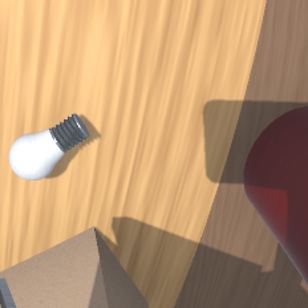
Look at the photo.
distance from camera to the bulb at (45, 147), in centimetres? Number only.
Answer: 16.9
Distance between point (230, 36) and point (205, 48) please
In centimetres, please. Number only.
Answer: 1.3
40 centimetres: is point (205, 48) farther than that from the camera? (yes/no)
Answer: no
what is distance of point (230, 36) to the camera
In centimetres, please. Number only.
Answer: 18.4
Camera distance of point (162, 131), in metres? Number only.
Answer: 0.197
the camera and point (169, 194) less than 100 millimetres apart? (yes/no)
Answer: no
